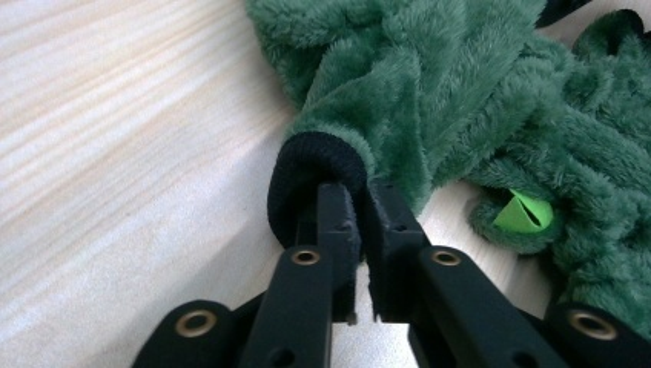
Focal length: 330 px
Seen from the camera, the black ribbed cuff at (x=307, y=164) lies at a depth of 0.094 m.
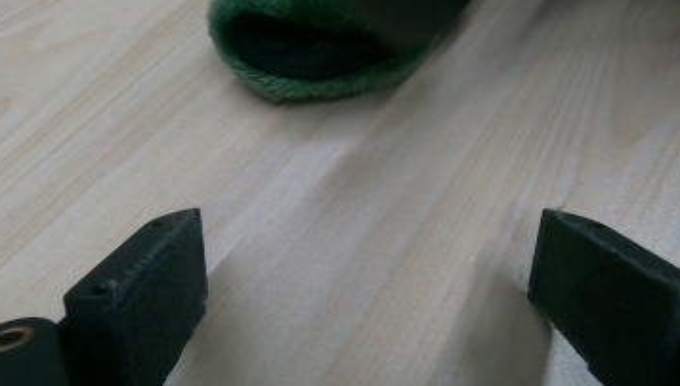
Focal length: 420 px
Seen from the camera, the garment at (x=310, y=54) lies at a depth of 0.126 m.
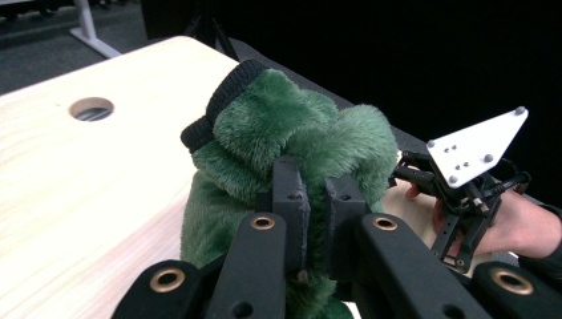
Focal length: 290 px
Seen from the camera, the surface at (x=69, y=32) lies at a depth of 1.607 m.
